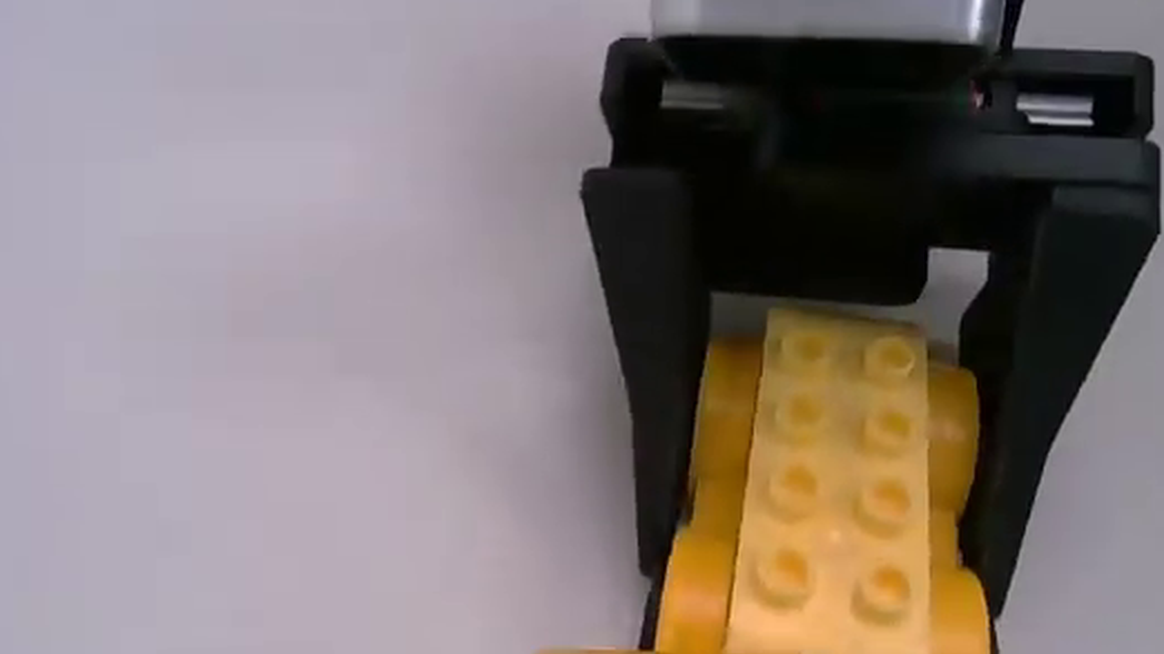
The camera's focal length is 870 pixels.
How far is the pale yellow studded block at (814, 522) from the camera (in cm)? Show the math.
Physical size ≈ 3.1 cm
Edge pixels: (744, 514), (927, 537)
Size in the image = √((927 − 744)² + (537 − 514)²) = 184 px
Depth = focal length × physical size ÷ size in the image = 870 × 3.1 ÷ 184 = 14.7 cm
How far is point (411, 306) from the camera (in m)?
0.234
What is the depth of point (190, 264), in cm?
24.3
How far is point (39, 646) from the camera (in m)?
0.178
